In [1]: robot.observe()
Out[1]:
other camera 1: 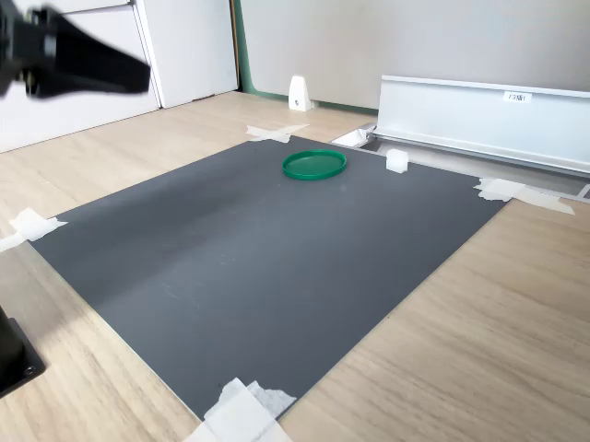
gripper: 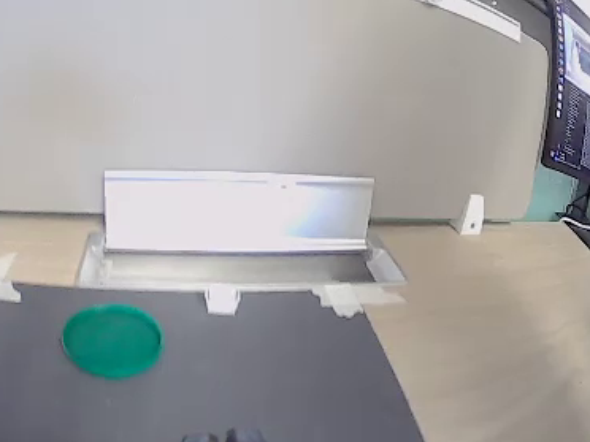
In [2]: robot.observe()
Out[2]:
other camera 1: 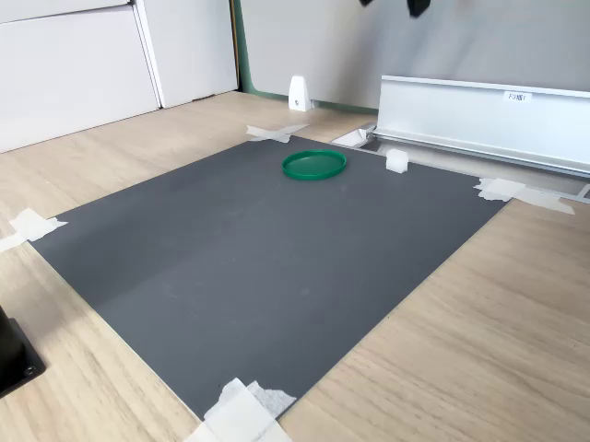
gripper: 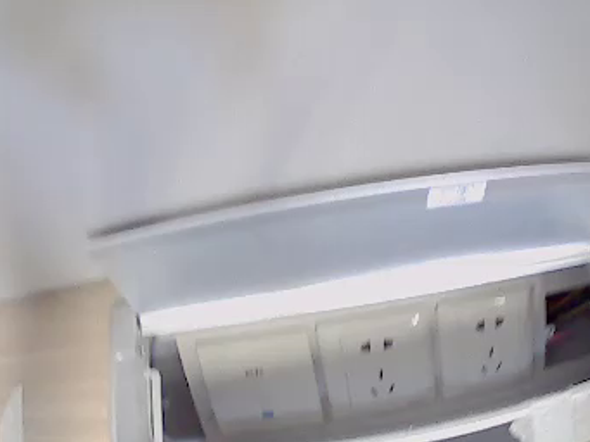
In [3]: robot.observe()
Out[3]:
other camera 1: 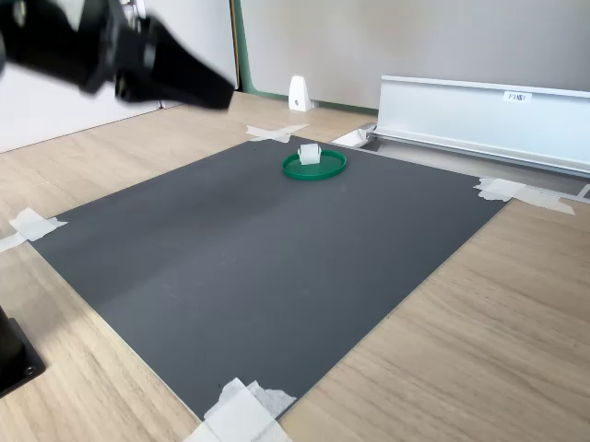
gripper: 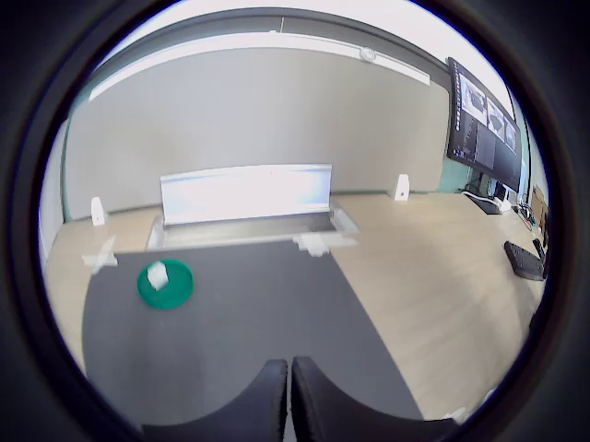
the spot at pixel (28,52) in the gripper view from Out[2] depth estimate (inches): 5.7
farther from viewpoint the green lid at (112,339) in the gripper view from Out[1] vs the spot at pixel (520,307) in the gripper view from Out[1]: spot at pixel (520,307) in the gripper view from Out[1]
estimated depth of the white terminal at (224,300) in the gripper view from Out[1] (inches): 16.3
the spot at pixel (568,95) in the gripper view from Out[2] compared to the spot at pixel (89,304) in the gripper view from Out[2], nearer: spot at pixel (568,95) in the gripper view from Out[2]
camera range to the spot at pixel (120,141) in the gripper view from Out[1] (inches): 18.1
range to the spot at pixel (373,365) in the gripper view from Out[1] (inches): 14.0
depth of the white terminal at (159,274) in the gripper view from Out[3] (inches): 10.6
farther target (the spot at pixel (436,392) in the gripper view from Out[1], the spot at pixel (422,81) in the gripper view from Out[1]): spot at pixel (422,81) in the gripper view from Out[1]
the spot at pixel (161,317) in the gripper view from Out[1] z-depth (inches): 14.8
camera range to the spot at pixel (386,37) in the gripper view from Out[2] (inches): 6.6
